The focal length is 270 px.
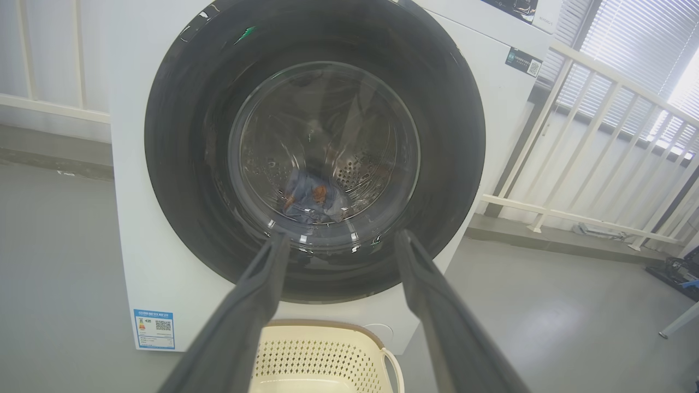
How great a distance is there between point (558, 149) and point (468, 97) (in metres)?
1.549

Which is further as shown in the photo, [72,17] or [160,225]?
[72,17]

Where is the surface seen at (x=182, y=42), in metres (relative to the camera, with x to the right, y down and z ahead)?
(-0.191, -0.191, 0.294)

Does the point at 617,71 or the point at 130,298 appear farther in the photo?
the point at 617,71

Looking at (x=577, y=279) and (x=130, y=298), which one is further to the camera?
(x=577, y=279)

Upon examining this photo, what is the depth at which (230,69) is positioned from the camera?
324mm

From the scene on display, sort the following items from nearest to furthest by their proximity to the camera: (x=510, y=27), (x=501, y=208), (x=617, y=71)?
1. (x=510, y=27)
2. (x=617, y=71)
3. (x=501, y=208)

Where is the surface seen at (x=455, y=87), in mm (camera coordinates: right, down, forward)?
(140, -165, 356)

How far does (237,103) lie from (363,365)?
0.551 meters

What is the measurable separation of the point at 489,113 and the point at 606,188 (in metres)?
1.807

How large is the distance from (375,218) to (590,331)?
1.119 m

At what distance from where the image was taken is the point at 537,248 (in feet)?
5.312

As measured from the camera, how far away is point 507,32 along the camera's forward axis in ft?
1.254

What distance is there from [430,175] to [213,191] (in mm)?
335

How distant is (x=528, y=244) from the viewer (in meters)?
1.603

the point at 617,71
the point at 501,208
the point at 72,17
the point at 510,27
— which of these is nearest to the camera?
the point at 510,27

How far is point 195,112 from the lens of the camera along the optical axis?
1.100 feet

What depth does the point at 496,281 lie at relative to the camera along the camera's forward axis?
46.19 inches

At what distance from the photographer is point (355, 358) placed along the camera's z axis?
0.579 meters

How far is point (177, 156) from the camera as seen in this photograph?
0.346 meters

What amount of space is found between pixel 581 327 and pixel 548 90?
3.731 ft

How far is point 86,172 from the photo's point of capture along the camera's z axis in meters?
1.053

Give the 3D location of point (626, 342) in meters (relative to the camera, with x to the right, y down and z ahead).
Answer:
(1.084, 0.521, 0.991)
